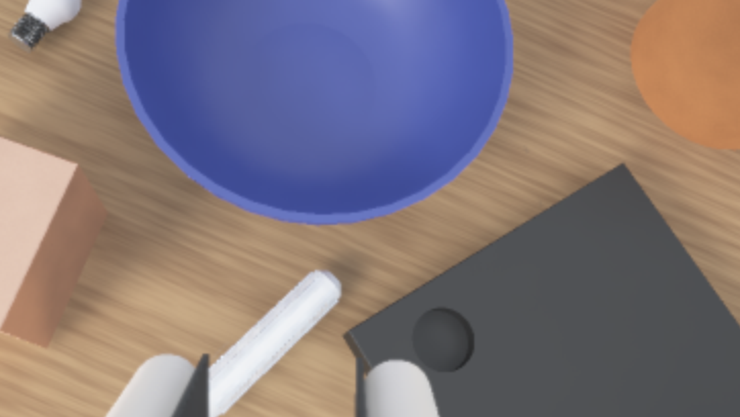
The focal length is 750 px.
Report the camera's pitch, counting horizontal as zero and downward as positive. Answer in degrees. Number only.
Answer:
71
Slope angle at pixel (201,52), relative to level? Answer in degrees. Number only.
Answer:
36
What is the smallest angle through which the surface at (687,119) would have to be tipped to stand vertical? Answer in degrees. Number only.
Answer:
0
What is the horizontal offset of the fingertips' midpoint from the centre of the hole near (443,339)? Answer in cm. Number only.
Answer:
7
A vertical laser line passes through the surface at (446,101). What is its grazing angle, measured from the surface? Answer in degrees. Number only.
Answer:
41
